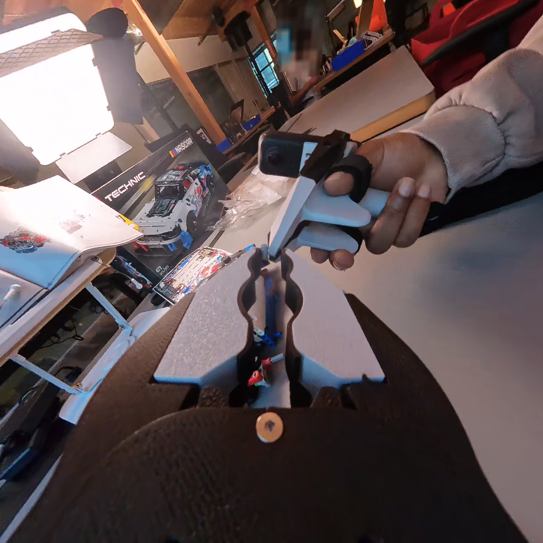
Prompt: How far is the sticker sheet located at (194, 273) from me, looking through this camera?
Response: 519 millimeters

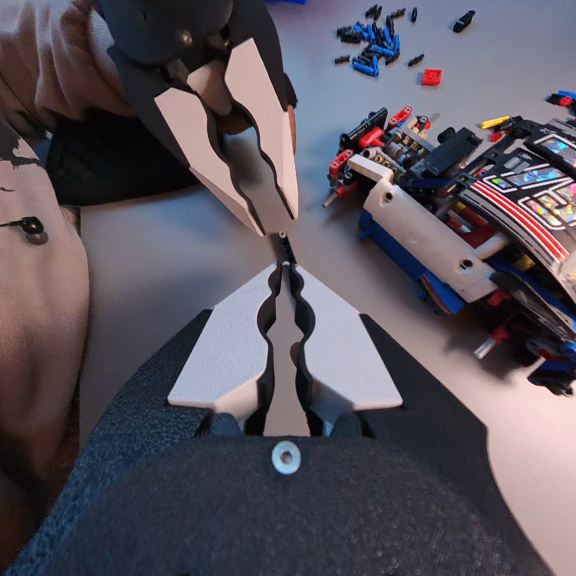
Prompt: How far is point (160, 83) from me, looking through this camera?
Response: 143 millimeters

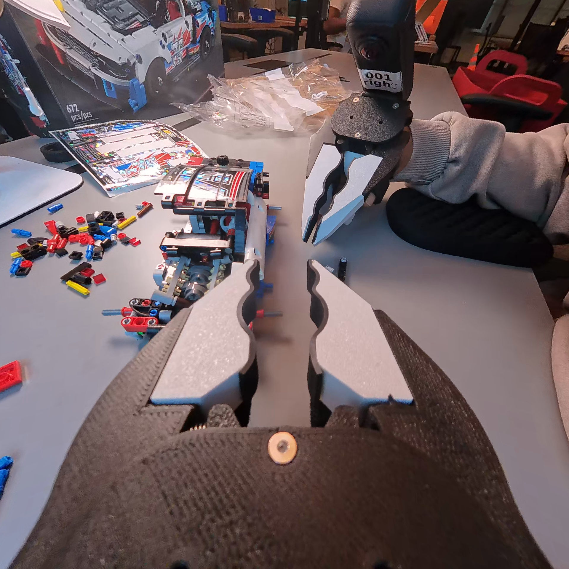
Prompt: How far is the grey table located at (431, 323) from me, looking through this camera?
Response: 213 millimeters

